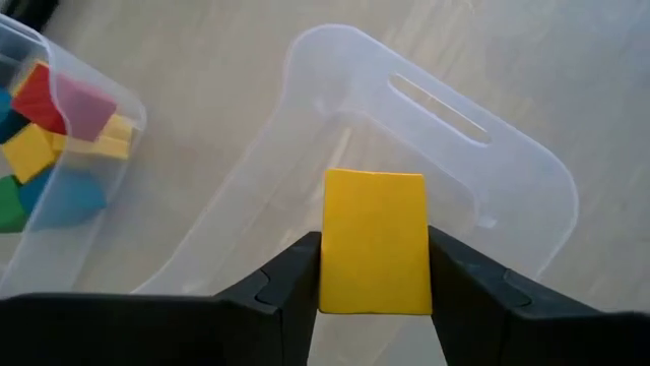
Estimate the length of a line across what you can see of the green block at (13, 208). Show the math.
True size ≈ 3.6 cm
Endpoints: (13, 177), (13, 232)
Apparent size = 232 - 177 = 55 px
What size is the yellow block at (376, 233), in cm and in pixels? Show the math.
True size ≈ 3.8 cm
Endpoints: (375, 312), (377, 173)
Apparent size = √((377 - 375)² + (312 - 173)²) = 139 px
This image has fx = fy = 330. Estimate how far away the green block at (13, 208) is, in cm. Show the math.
Distance = focal length × true size / apparent size = 330 × 3.6 / 55 = 21.6 cm
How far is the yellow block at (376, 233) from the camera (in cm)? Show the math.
Distance = focal length × true size / apparent size = 330 × 3.8 / 139 = 9.0 cm
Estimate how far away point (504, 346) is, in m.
0.06
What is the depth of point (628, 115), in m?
0.20
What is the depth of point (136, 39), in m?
0.25
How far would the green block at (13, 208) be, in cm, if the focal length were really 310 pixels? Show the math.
Distance = focal length × true size / apparent size = 310 × 3.6 / 55 = 20.3 cm
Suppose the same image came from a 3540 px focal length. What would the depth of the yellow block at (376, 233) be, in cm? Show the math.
Distance = focal length × true size / apparent size = 3540 × 3.8 / 139 = 96.8 cm
